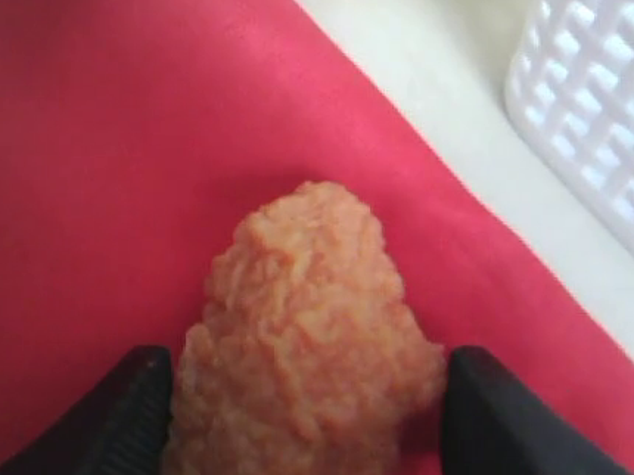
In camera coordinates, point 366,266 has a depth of 11.8 centimetres.
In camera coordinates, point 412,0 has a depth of 17.3 centimetres.
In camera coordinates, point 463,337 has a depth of 13.0 centimetres.
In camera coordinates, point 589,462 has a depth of 8.5 centimetres.
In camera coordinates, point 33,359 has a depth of 13.0 centimetres.
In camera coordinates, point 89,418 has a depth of 9.2 centimetres.
